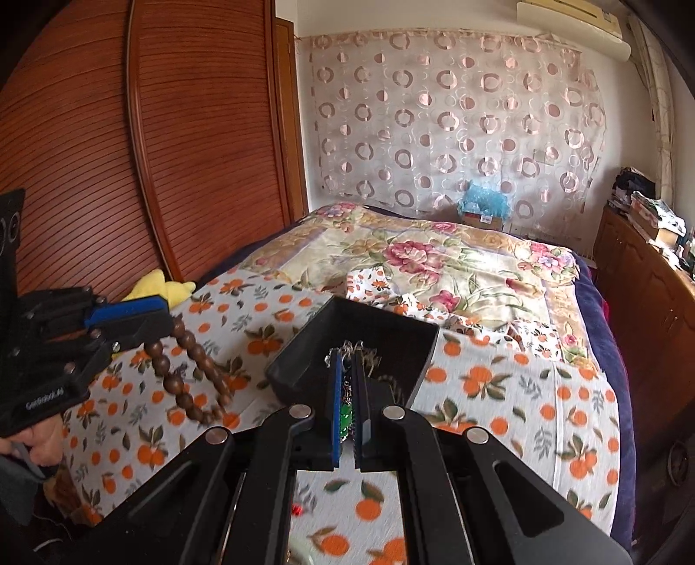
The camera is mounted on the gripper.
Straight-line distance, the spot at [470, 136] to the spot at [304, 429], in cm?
202.7
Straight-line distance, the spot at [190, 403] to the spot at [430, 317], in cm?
69.0
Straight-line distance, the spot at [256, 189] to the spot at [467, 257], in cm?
98.7
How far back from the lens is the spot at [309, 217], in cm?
139.4
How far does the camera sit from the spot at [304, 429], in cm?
7.3
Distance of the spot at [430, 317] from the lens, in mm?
742
